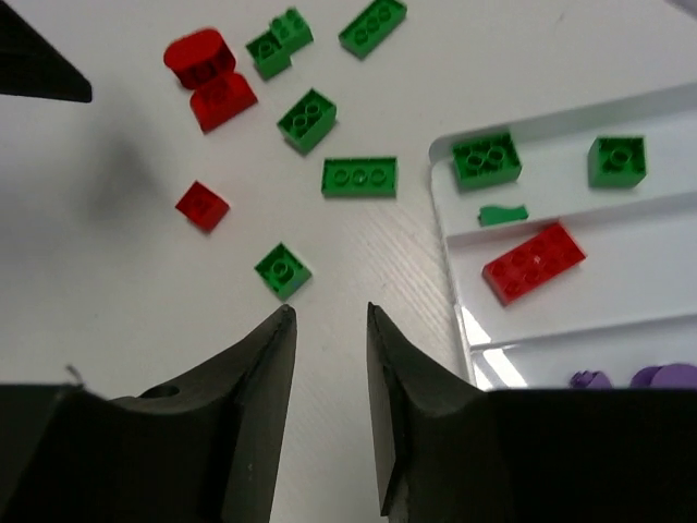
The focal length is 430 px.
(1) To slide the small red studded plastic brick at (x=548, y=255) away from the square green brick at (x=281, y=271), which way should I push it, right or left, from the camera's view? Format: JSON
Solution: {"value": "right"}
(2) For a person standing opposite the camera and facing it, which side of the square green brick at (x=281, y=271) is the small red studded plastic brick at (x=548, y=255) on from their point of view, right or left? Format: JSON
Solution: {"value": "left"}
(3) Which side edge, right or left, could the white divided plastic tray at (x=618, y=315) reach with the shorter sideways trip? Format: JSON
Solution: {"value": "right"}
